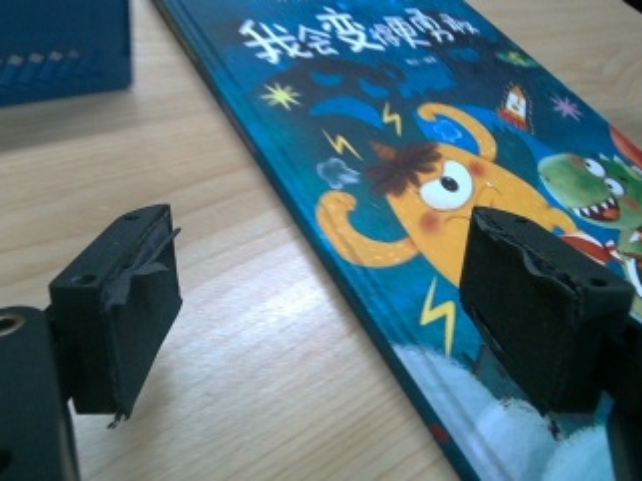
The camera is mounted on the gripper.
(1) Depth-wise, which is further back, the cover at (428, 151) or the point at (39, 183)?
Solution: The cover at (428, 151).
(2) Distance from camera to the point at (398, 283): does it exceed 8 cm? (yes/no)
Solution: Yes.
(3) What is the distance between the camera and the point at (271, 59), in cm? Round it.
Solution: 21 cm.
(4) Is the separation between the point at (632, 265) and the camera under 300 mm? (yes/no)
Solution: Yes.
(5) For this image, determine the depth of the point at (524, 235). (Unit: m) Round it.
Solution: 0.09 m.
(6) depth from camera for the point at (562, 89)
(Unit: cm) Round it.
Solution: 28 cm.
